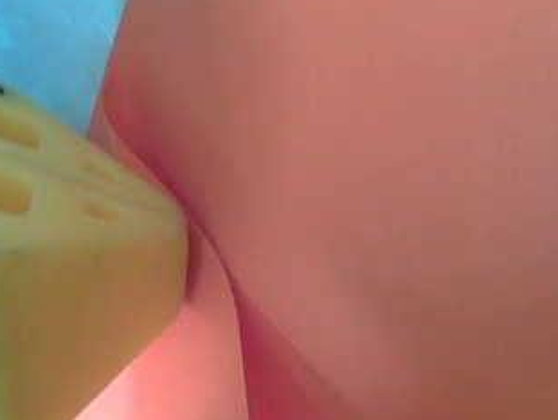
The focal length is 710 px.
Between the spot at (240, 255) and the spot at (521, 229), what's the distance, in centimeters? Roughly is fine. 4 cm
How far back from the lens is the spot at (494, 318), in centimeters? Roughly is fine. 7 cm
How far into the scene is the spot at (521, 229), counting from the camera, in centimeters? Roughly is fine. 7 cm
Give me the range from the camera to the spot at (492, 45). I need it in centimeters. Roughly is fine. 7 cm
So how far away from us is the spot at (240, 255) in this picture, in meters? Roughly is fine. 0.10 m
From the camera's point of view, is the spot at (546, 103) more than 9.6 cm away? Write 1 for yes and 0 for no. 0
